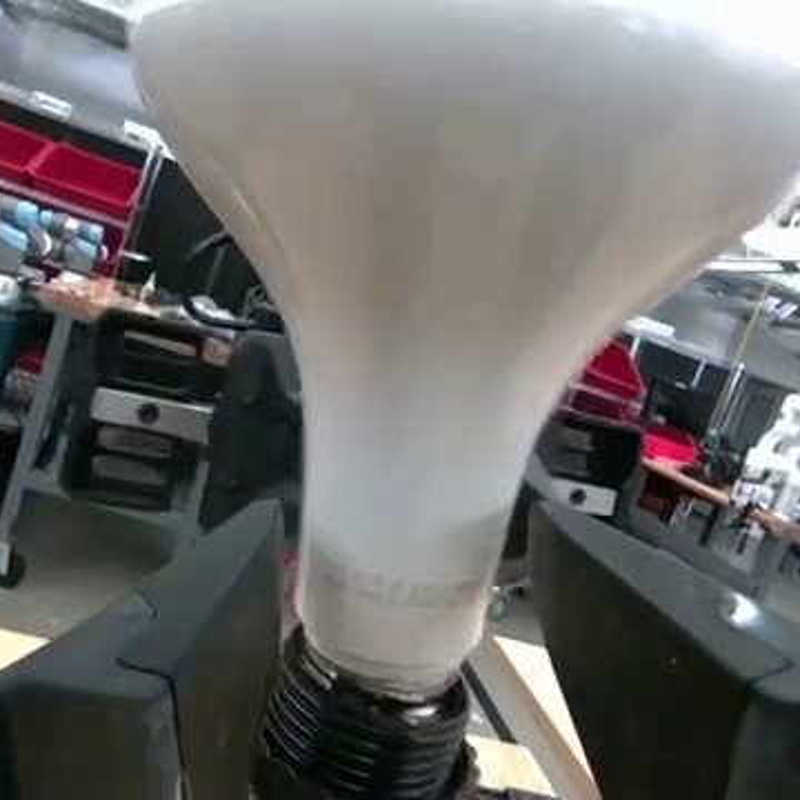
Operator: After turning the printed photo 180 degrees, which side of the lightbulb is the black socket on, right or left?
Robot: Right.
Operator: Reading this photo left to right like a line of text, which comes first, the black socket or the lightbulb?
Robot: The black socket.
